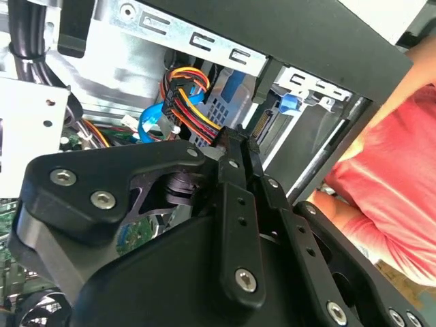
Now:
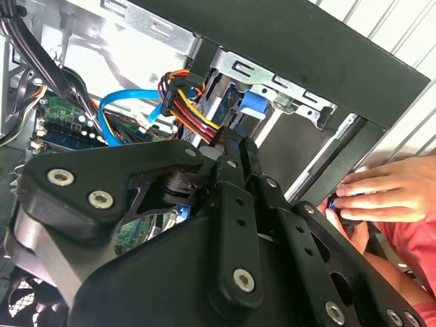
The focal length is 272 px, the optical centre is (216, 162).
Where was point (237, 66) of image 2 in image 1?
[293, 78]
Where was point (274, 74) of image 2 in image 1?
[319, 79]
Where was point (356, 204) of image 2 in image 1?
hidden
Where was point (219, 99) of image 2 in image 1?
[256, 103]
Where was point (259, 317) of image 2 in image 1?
on the gripper
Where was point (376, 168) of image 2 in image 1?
hidden
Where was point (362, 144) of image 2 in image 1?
[365, 119]
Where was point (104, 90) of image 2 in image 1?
hidden
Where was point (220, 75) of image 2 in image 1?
[236, 74]
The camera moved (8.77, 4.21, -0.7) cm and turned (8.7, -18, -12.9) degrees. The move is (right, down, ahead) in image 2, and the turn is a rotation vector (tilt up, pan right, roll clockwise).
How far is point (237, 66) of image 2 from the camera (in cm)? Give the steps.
In image 1: (293, 78)
Lens distortion: small
Corrected for the turn = (293, 78) rotated by (-8.7, 18, 12.9) degrees = (409, 144)
Shift in x = 409 - 237 = 172 px
Pixels from centre = 409 - 216 = 193 px
Depth = (focal length * move right - pixels from centre * move ahead) / shift = (272 * 8.77 - 193 * (-0.7)) / 172 = (2385.44 - (-135.1)) / 172 = 2520.54 / 172 = 14.7 cm
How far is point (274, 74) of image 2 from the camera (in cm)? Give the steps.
In image 1: (319, 79)
Lens distortion: small
Corrected for the turn = (319, 79) rotated by (-8.7, 18, 12.9) degrees = (444, 150)
Shift in x = 444 - 274 = 170 px
Pixels from centre = 444 - 216 = 228 px
Depth = (focal length * move right - pixels from centre * move ahead) / shift = (272 * 8.77 - 228 * (-0.7)) / 170 = (2385.44 - (-159.6)) / 170 = 2545.04 / 170 = 15.0 cm
